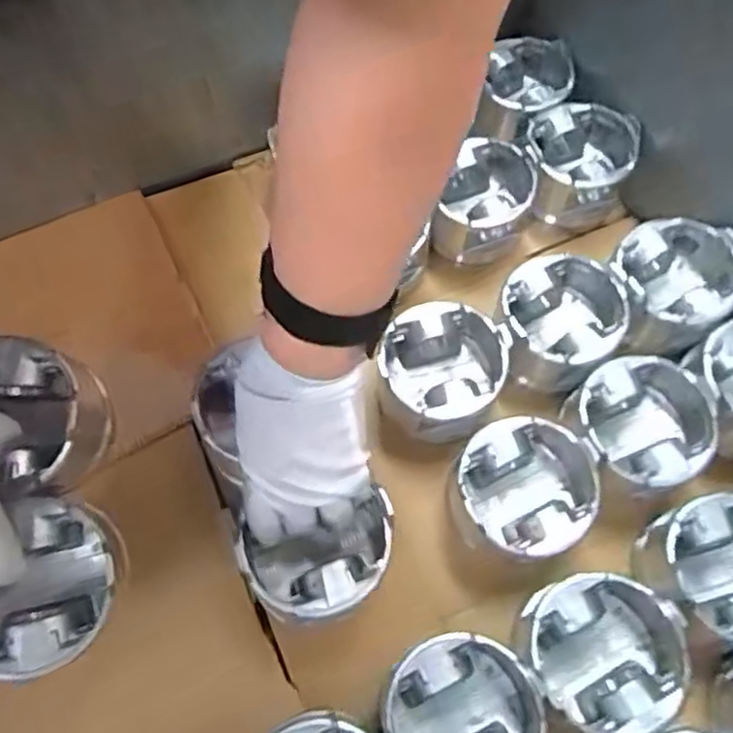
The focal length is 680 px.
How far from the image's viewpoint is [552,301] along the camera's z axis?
2.021 feet

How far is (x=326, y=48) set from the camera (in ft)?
0.85

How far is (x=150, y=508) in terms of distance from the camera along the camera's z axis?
550 millimetres

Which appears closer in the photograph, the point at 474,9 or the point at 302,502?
the point at 474,9

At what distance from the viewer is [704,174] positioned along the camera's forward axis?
0.61 metres

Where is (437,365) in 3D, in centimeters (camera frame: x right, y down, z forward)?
(6.0, -0.2, 59.6)

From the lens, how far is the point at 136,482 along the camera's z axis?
1.799 ft

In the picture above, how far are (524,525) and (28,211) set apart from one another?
1.780 ft

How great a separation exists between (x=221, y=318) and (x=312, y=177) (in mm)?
426

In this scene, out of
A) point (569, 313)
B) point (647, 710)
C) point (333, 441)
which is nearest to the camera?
point (333, 441)

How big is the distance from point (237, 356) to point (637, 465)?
31.4cm

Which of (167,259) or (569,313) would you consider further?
(167,259)

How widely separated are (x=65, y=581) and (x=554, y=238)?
53.1cm

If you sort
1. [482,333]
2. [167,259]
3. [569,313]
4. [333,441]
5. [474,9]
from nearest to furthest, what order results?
1. [474,9]
2. [333,441]
3. [482,333]
4. [569,313]
5. [167,259]

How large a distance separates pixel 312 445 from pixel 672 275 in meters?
0.40

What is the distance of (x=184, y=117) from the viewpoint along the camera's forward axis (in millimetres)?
649

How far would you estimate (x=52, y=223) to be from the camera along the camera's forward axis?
2.229 ft

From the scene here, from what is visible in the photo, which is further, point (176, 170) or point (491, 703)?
point (176, 170)

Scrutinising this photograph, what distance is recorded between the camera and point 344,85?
0.864 feet

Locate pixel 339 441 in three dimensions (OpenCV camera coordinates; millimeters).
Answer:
(-17, 44, 415)

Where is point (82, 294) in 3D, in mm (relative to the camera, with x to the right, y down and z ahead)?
(-290, -74, 682)

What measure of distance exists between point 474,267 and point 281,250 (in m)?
0.39

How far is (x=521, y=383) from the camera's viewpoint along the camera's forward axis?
0.61 meters
